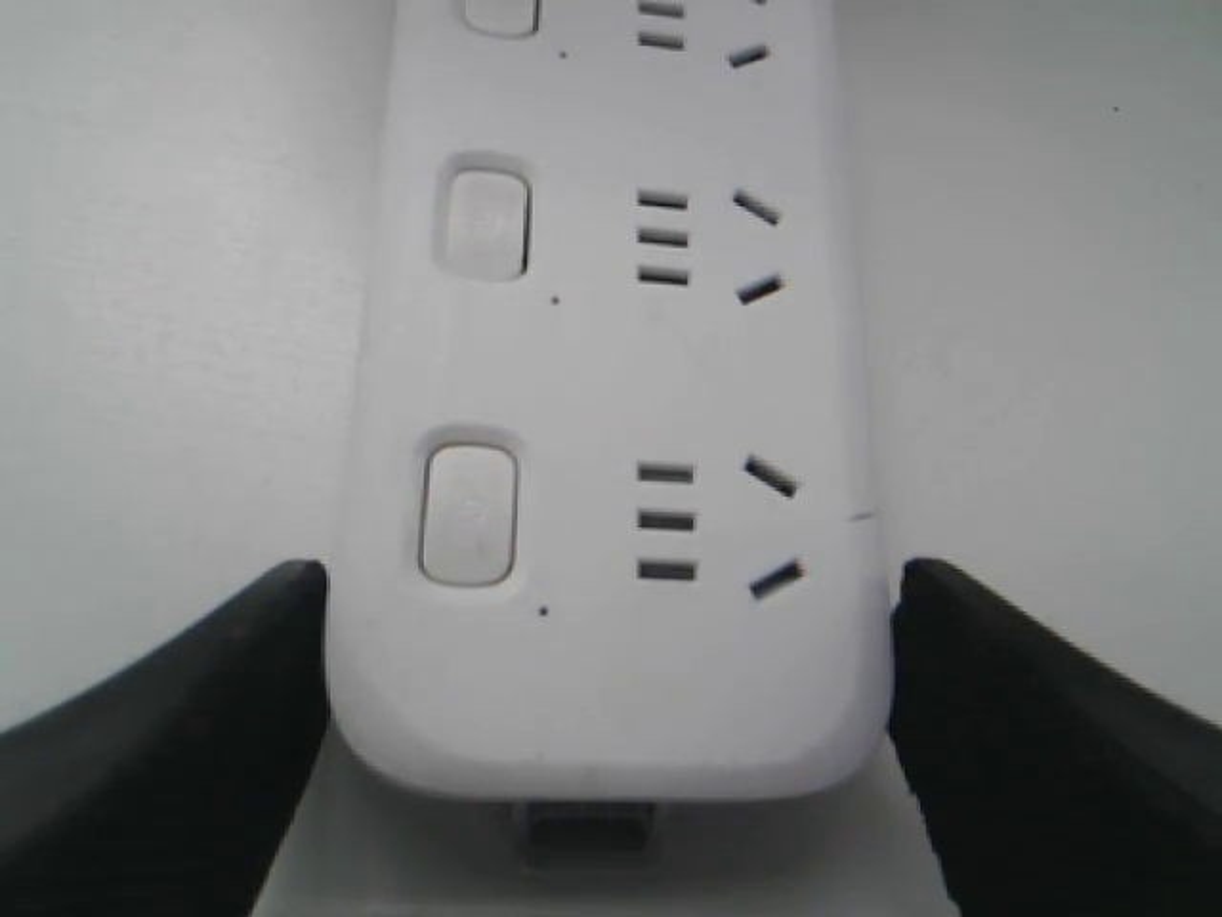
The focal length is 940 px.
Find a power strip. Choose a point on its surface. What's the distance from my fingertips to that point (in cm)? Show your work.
Where the fingertips would meet: at (620, 666), depth ~ 12.0 cm
Power strip: at (608, 591), depth ~ 11.3 cm
Forward = object depth - fingertip depth = 11.3 - 12.0 = -0.7 cm
Right of the fingertips ~ -0.2 cm
Down from the fingertips ~ -1.1 cm
Straight-line distance = sqrt(forward**2 + right**2 + down**2) = sqrt((-0.7)**2 + (-0.2)**2 + (-1.1)**2) = 1.3 cm
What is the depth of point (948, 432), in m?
0.16
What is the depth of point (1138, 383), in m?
0.17
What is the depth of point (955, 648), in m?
0.11
